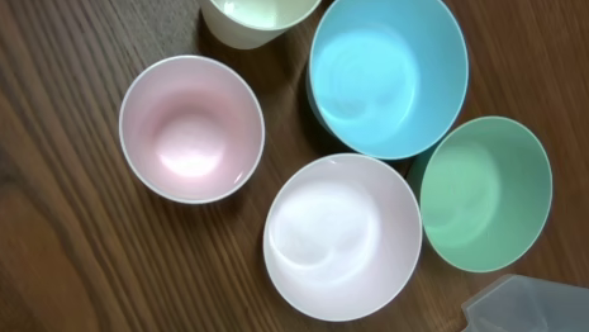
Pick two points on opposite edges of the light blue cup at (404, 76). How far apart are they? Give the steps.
Actual size ≈ 11.4 cm
Opposite edges: (309, 76), (468, 76)
Size in the image = 468 − 309 = 159 px
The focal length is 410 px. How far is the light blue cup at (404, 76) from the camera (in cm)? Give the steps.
Depth = focal length × actual size / size in the image = 410 × 11.4 / 159 = 29.4 cm
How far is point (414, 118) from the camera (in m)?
0.324
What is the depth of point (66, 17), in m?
0.268
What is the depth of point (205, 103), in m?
0.282
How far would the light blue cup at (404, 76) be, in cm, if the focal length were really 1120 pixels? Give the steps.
Depth = focal length × actual size / size in the image = 1120 × 11.4 / 159 = 80.3 cm
